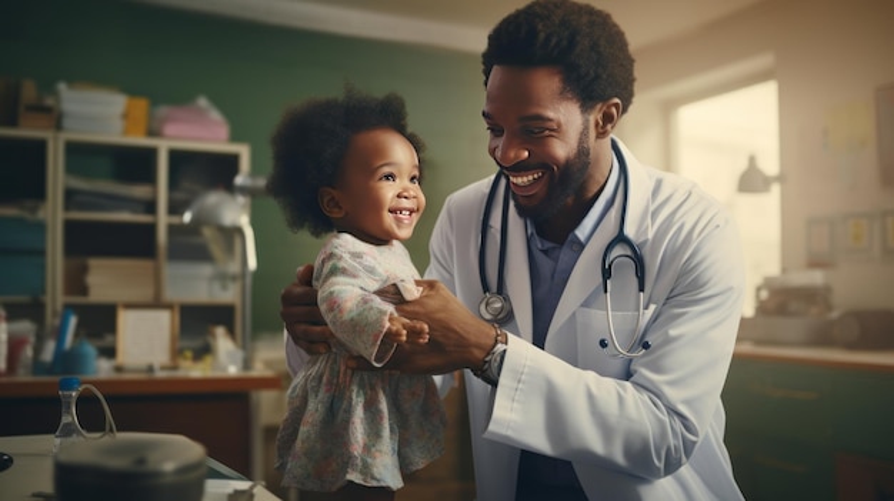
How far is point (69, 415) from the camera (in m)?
1.18
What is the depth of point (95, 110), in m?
3.61
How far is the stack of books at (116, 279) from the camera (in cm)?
365.8
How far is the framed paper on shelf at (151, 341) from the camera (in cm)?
315.0
